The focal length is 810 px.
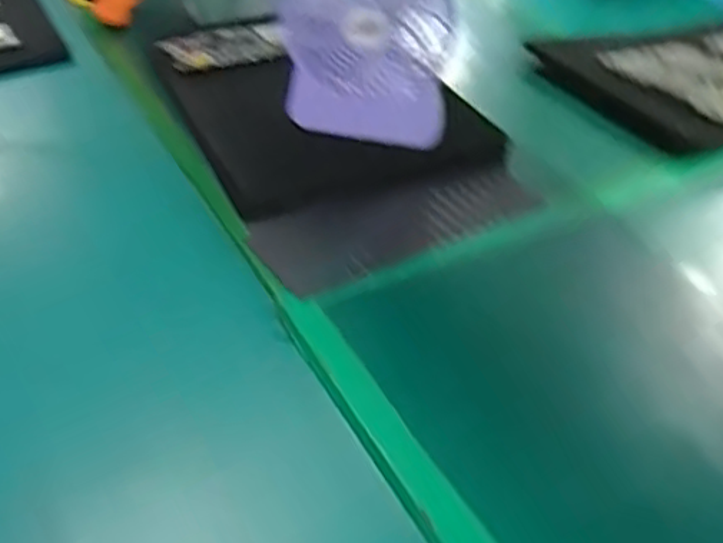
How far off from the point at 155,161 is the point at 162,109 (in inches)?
2.33

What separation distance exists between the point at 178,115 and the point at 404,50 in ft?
0.781

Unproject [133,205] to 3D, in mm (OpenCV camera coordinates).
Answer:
(-242, -70, 847)

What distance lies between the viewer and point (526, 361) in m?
0.529

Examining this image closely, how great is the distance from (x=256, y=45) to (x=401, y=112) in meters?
0.212

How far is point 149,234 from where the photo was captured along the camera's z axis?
0.883 meters

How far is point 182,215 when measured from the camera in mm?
868

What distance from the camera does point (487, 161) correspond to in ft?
2.319

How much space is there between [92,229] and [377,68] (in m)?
0.379

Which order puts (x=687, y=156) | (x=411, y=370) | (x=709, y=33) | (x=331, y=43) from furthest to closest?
(x=709, y=33) > (x=687, y=156) > (x=331, y=43) > (x=411, y=370)

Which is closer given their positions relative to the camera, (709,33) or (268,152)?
(268,152)

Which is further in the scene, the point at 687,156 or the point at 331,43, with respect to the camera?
the point at 687,156

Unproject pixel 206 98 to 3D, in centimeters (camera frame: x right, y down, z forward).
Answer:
(-15.1, -16.8, 77.8)

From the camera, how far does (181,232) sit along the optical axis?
88.7 cm

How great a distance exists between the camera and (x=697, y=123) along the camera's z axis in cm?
74.9

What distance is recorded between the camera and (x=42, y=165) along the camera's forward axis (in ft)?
2.558

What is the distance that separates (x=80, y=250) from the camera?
88.6cm

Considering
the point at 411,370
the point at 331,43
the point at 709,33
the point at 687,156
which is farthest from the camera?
the point at 709,33

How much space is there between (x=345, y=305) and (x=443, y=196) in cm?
17.5

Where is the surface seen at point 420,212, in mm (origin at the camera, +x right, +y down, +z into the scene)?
(50, -51, 704)

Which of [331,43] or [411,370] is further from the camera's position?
[331,43]

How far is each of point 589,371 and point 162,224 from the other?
1.708 ft

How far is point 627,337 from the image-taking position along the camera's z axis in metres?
0.531
